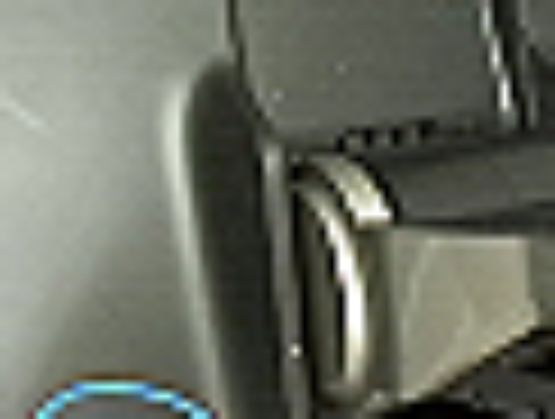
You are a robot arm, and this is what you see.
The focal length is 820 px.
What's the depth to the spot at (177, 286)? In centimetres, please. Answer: I'd estimate 42.3 centimetres.
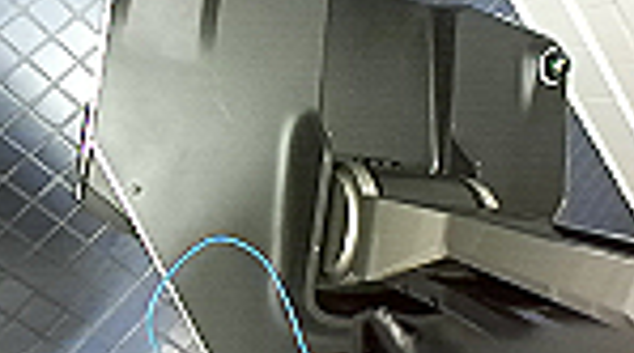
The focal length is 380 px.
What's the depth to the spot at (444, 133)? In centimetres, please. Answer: I'd estimate 51.8 centimetres.
